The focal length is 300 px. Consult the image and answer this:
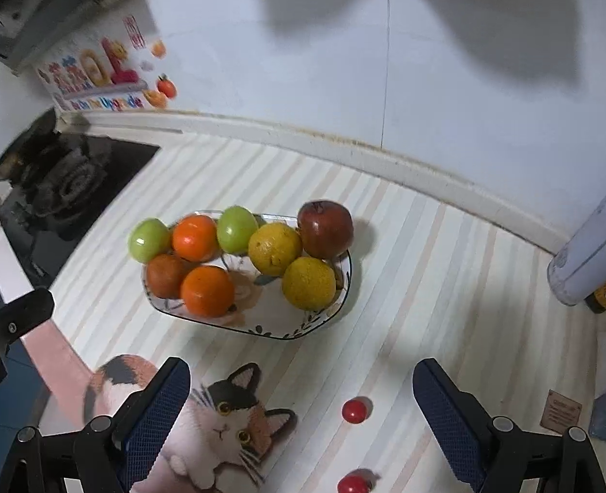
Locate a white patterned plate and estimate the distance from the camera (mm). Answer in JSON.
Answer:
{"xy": [322, 320], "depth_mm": 313}

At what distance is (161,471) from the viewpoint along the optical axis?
0.251m

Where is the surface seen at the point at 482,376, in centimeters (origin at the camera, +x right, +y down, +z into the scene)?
(21.1, 14.5, 27.9)

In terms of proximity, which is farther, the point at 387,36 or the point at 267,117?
the point at 267,117

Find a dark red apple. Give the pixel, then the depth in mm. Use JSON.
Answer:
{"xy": [325, 228], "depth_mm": 308}

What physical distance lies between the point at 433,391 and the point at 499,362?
0.947ft

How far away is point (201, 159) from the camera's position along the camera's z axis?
53.4 cm

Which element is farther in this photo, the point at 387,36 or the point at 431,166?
the point at 431,166

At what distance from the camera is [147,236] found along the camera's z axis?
34.9cm

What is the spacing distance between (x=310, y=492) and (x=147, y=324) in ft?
0.974

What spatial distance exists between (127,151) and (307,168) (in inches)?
17.67

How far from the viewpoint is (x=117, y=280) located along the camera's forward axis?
40.6cm

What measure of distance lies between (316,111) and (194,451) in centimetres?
48.8

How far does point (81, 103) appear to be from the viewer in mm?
724

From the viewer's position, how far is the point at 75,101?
0.720 m

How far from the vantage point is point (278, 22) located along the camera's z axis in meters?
0.317

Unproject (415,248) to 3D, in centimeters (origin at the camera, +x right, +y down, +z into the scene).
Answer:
(15.0, 0.0, 38.1)

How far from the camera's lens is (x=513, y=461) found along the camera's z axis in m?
0.047

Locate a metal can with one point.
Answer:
[603, 240]
